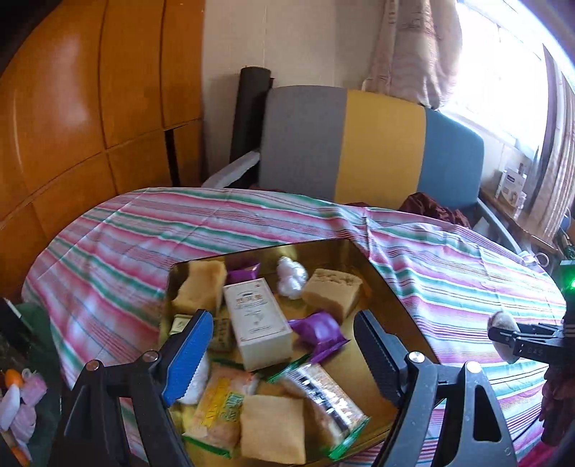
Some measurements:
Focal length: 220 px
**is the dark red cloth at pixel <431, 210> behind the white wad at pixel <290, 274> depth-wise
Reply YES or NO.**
YES.

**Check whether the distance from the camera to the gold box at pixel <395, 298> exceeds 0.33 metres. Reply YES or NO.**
NO.

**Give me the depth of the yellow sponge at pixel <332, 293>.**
0.267 metres.

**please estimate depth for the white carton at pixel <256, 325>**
0.205 metres.

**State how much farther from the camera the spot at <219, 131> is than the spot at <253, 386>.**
1.051 metres.

